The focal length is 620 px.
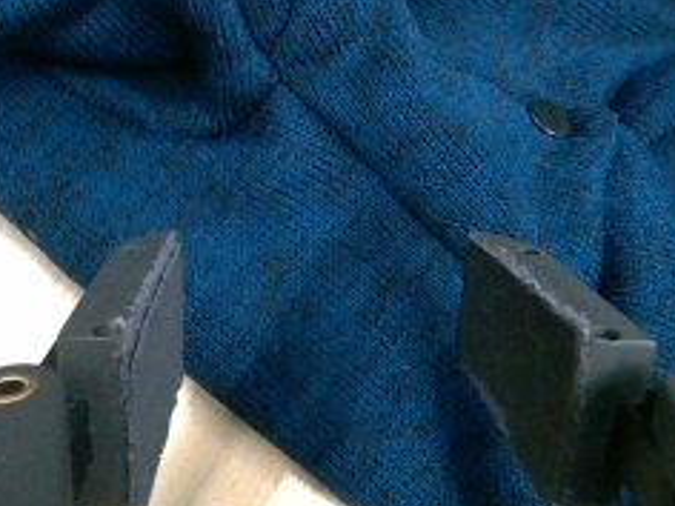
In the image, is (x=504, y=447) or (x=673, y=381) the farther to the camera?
(x=504, y=447)

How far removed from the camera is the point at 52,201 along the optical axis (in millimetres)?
122

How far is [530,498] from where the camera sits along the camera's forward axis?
0.402 feet

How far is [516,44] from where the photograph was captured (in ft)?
0.58

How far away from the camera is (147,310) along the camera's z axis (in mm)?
79

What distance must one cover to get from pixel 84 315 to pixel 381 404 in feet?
0.25

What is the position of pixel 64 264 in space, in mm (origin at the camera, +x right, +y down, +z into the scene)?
(-56, 2, 123)

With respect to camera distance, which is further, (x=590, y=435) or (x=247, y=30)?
(x=247, y=30)

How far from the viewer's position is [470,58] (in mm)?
165

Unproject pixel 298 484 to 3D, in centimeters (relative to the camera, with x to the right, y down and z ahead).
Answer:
(-0.8, 4.9, 13.2)

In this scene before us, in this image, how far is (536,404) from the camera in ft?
0.27

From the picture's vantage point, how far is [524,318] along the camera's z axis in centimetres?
8.6

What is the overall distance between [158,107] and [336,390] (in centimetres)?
7.3

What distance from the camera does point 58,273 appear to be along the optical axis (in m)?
0.13

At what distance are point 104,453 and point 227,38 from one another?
0.09 metres

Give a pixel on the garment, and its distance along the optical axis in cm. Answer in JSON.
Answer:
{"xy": [350, 112], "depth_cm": 13.0}

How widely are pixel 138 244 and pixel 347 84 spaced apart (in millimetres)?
60
